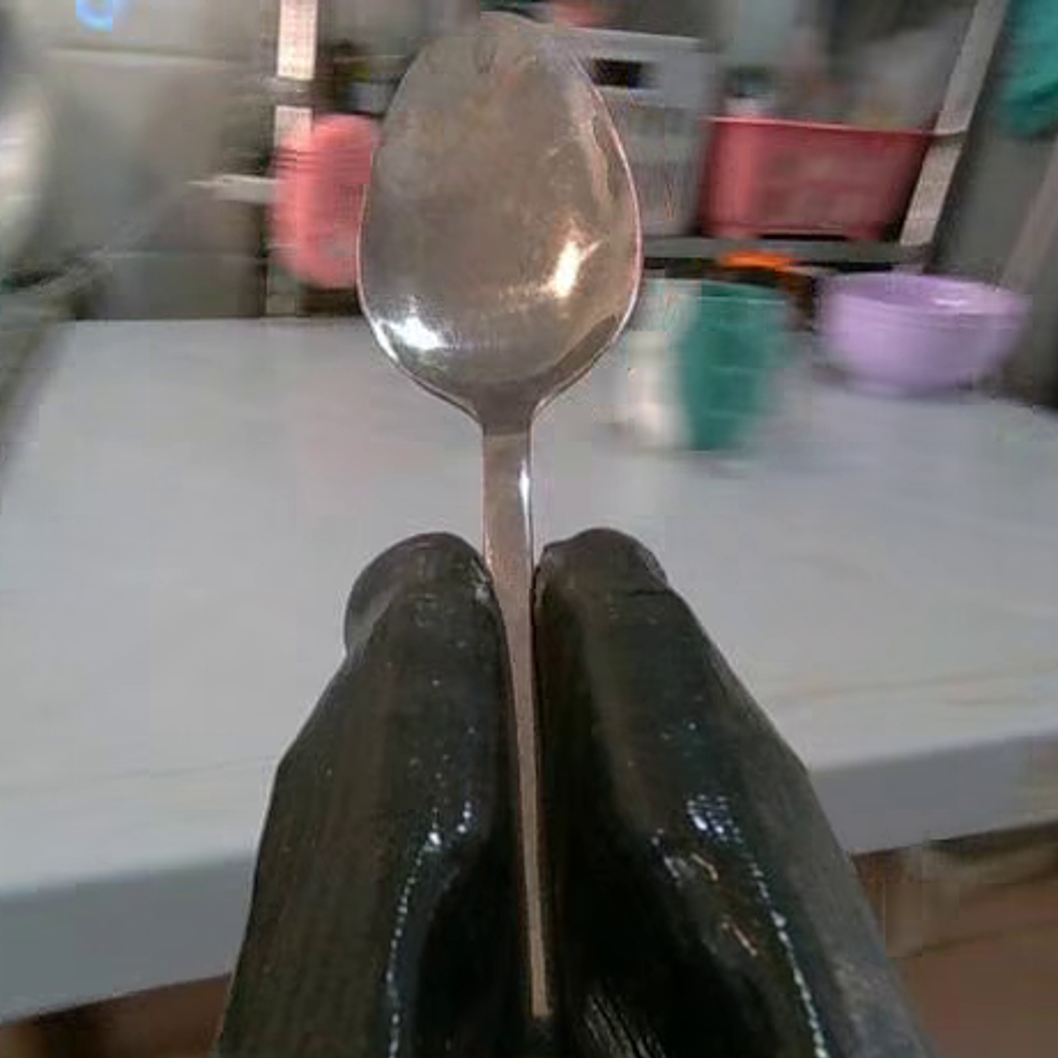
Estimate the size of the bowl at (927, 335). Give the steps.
Actual size ≈ 15.5 cm
Edge pixels: (823, 328), (1015, 342)
Apparent size = √((1015 - 823)² + (342 - 328)²) = 193 px
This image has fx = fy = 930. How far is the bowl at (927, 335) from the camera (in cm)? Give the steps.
Distance from the camera = focal length × actual size / apparent size = 930 × 15.5 / 193 = 74.7 cm
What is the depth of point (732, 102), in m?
0.94
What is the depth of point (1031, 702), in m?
0.31
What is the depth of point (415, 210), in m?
0.12
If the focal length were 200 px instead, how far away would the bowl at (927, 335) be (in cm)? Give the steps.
Distance from the camera = focal length × actual size / apparent size = 200 × 15.5 / 193 = 16.1 cm
